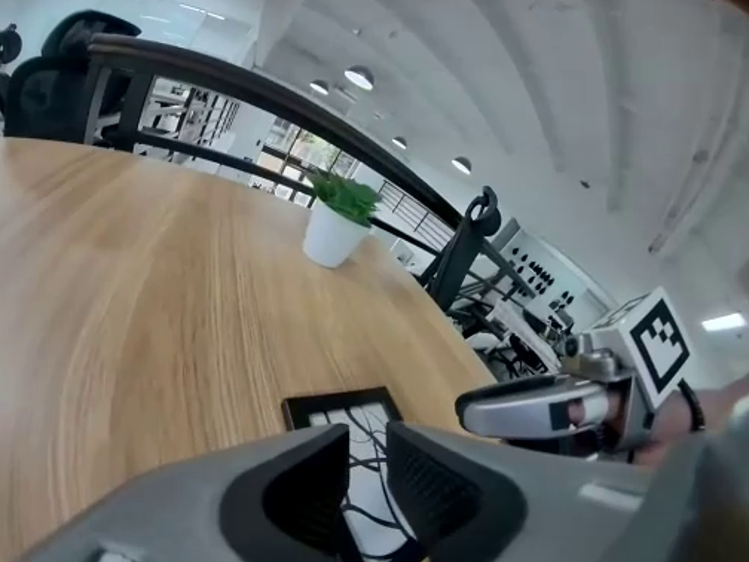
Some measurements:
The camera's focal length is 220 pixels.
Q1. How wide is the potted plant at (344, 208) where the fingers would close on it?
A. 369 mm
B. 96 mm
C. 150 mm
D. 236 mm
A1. B. 96 mm

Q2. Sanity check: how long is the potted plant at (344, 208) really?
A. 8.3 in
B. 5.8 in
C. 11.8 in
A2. B. 5.8 in

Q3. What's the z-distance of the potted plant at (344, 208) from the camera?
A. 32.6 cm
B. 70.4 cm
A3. A. 32.6 cm

